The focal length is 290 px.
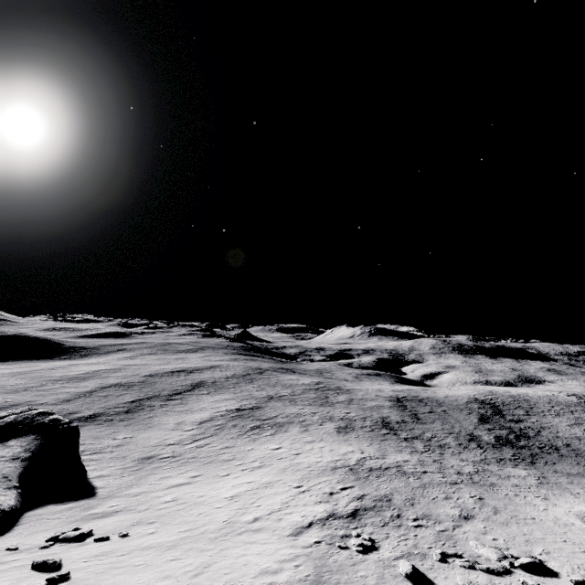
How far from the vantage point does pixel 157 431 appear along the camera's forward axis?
4075cm

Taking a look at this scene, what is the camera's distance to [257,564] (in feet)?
40.4

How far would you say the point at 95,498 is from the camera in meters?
21.8

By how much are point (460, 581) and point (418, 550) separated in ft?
10.0

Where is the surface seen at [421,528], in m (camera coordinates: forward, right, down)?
(16.53, 7.31, 13.35)

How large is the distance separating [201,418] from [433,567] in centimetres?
3990

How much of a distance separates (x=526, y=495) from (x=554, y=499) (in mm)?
2152

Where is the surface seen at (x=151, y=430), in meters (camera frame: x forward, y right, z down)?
(41.16, -19.87, 19.48)

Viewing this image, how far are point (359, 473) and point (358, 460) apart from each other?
3.97 m

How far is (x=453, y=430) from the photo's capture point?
43875 mm

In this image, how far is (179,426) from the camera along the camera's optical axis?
140 ft

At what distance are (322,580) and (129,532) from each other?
1132 centimetres

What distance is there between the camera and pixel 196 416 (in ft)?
154

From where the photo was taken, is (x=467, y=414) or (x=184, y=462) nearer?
(x=184, y=462)

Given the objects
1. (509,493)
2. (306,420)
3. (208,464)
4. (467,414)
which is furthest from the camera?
(467,414)

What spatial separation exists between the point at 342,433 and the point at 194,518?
25079mm

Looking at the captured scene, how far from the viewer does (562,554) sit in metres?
14.4

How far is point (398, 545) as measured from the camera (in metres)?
14.6

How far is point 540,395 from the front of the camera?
70312 mm

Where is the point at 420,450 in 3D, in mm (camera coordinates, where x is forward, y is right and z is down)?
(34562, 15175, 18631)

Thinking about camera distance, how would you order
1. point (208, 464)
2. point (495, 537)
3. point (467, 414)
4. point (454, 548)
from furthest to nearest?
1. point (467, 414)
2. point (208, 464)
3. point (495, 537)
4. point (454, 548)

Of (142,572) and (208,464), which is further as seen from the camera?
(208,464)

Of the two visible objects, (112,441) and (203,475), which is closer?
(203,475)
